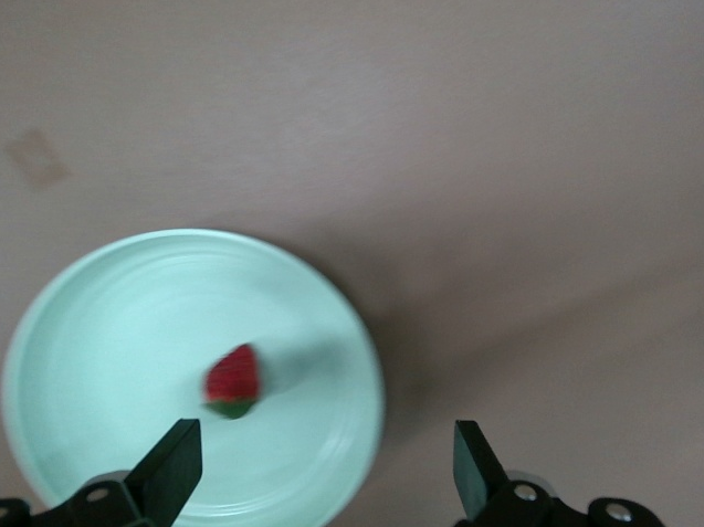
Query: For this image, determine the depth of the spot at pixel (536, 366). Round it.
Result: I'd say 26 centimetres.
Query: Where along the depth axis is the plate at (109, 318), counting from the camera? Round it.
Result: 24 centimetres.
Query: Does the gap between the lens and the spot at pixel (387, 201) exceed 50 centimetres?
Result: no
Query: How far does the spot at pixel (376, 272) lie from the point of view of this shot? Round it.
Result: Approximately 25 centimetres.
Query: What's the as-the-crow-flies distance from the spot at pixel (297, 43) to the plate at (109, 318)? Round it.
Result: Roughly 18 centimetres in a straight line.
Query: Depth reading at the spot at pixel (340, 209)? Round it.
Result: Approximately 24 centimetres.
Query: What's the 3D distance the spot at pixel (314, 510) to the spot at pixel (376, 272)? Round it.
Result: It's about 15 centimetres.
Query: The spot at pixel (314, 510) — depth? Round it.
Result: Its depth is about 25 centimetres.
